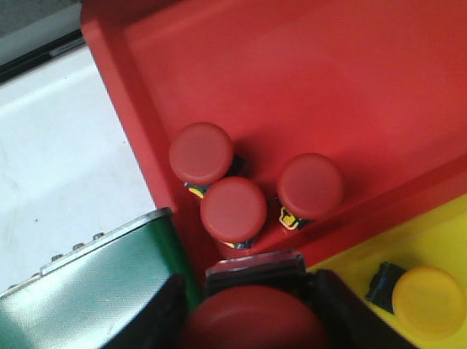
Which arrow key, right or left, moves a cursor on this image from the yellow button near (428, 298) toward the red button near (201, 153)? -> Left.
If a plate must go to the left of both the yellow button near (428, 298) and the red button near (201, 153) in the image, which one must it go beside, the yellow button near (428, 298) or the red button near (201, 153)? -> The red button.
